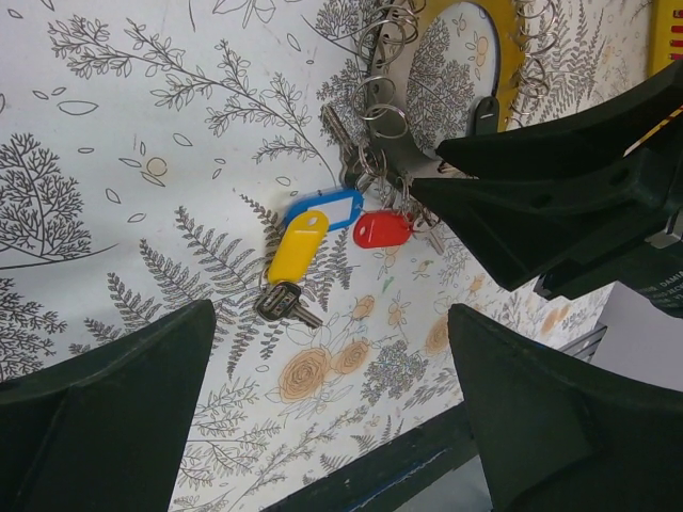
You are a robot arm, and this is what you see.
If you traced a finger across the picture starting from its right side, would it hit the red tag at pixel (x=385, y=228) after the black-headed key at pixel (x=279, y=304)?
Answer: No.
For a vector drawn from the black-headed key at pixel (x=279, y=304) to the red tag at pixel (x=385, y=228) in image coordinates, does its horizontal component point left or right?
Answer: Right.
